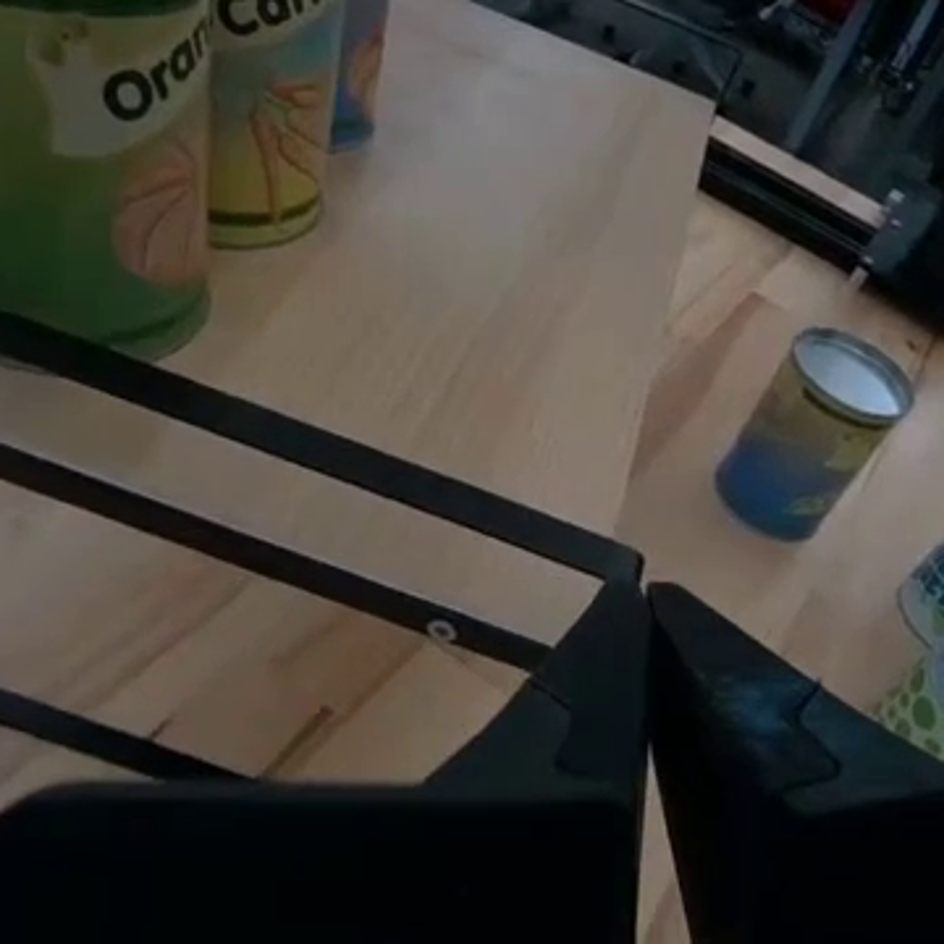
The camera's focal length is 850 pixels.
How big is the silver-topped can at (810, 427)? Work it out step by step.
Actual size ≈ 11.5 cm
Endpoints: (743, 517), (873, 346)
Size in pixels = √((873 − 743)² + (517 − 346)²) = 215 px
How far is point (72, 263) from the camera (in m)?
0.19
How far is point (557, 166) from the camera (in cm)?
37.3
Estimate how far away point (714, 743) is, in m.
0.07
